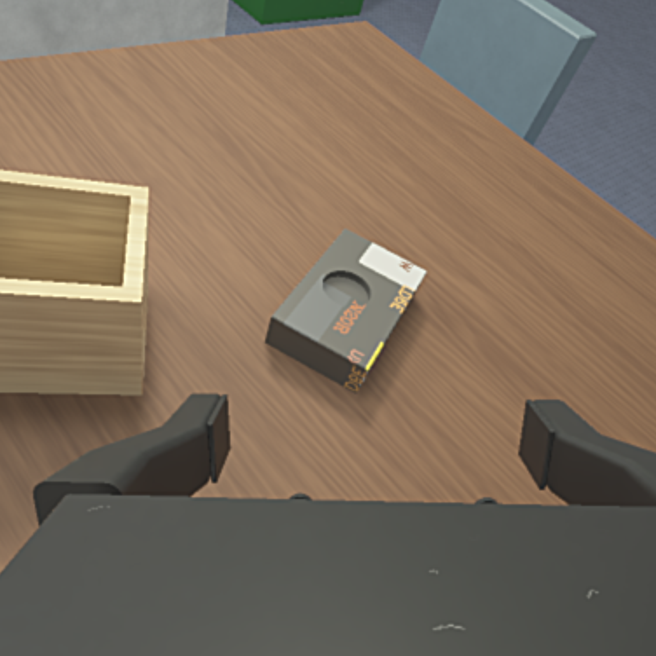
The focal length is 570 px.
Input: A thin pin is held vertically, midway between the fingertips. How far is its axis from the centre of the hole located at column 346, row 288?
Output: 0.13m
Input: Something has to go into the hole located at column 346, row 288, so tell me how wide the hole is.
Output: 0.03m
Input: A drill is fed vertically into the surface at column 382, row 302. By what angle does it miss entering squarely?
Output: 0 deg
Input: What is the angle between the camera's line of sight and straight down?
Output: 44 deg
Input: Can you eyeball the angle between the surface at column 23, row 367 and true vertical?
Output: 0 deg
